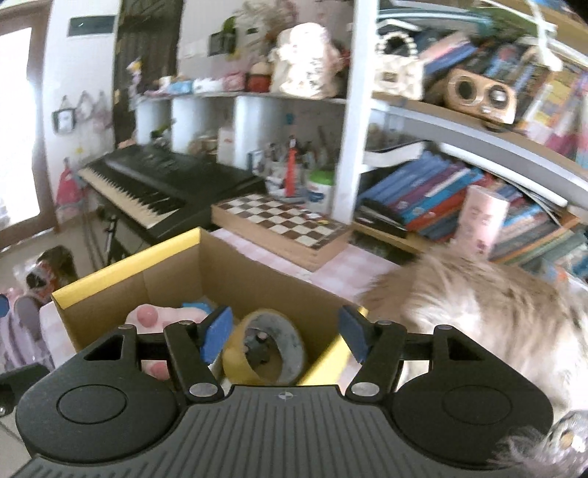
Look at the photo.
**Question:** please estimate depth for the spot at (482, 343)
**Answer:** roughly 11.5 inches

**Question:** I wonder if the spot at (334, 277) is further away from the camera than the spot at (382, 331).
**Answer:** yes

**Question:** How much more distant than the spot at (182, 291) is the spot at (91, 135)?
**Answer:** roughly 57.5 inches

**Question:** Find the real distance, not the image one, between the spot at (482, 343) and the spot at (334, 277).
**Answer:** roughly 11.1 inches

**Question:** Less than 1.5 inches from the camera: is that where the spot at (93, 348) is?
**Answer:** no

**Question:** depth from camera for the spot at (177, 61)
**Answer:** roughly 46.8 inches

